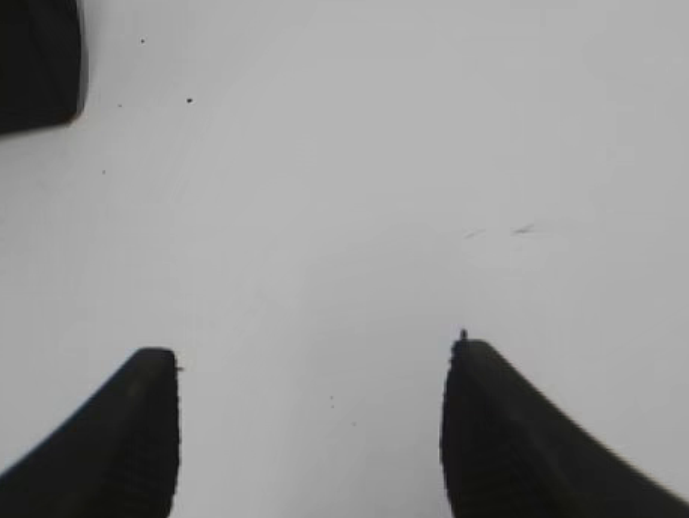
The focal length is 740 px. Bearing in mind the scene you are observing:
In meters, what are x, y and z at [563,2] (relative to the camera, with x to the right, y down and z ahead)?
(0.133, -0.156, 0.453)

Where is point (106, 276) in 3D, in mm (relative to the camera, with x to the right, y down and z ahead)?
(-118, 9, 363)

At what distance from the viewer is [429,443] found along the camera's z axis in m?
0.32

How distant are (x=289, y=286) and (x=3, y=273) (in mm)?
143

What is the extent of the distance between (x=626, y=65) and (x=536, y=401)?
377 millimetres

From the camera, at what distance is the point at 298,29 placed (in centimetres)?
44.5

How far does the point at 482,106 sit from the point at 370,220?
98 millimetres

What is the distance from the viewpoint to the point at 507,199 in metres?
0.38

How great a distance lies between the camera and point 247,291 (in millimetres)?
357

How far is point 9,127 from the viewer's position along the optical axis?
40.9 cm

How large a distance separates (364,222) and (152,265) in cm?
10.9

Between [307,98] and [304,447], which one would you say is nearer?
[304,447]

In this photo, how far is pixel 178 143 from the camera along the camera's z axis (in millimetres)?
403

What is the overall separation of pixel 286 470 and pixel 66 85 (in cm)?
24.5

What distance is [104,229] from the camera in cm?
37.6

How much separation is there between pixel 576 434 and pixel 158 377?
5.6 cm

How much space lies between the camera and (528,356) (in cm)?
34.0

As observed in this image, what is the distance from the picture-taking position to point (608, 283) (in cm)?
35.8

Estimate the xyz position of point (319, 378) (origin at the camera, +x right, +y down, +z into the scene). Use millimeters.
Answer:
(-11, 54, 335)

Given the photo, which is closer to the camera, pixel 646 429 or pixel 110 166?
pixel 646 429

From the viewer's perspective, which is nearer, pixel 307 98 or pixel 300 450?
pixel 300 450

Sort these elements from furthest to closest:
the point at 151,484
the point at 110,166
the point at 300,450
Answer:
the point at 110,166
the point at 300,450
the point at 151,484

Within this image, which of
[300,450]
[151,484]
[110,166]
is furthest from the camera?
[110,166]
